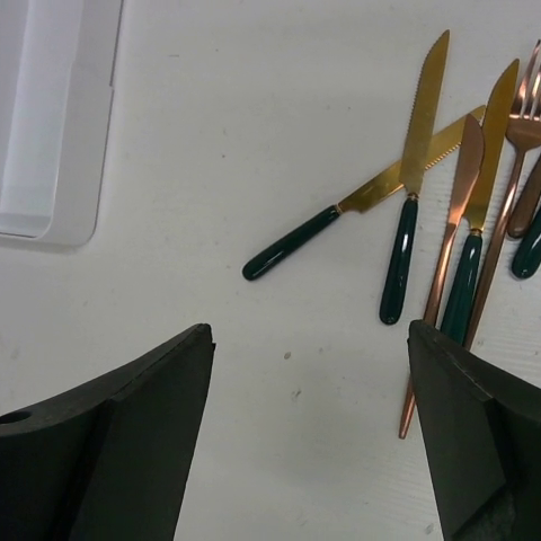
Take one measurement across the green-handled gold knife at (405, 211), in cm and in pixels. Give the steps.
True span: about 19.1 cm
Endpoints: (386, 324), (436, 41)
Span in the image = sqrt((436 - 386)^2 + (324 - 41)^2) = 287 px
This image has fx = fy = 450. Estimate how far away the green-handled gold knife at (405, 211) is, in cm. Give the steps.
Depth = focal length * true span / span in the image = 450 * 19.1 / 287 = 29.9 cm
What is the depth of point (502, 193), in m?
0.28
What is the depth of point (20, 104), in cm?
38.8
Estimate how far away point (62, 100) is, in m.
0.38
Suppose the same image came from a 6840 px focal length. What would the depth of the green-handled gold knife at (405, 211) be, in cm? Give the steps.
Depth = focal length * true span / span in the image = 6840 * 19.1 / 287 = 455.2 cm
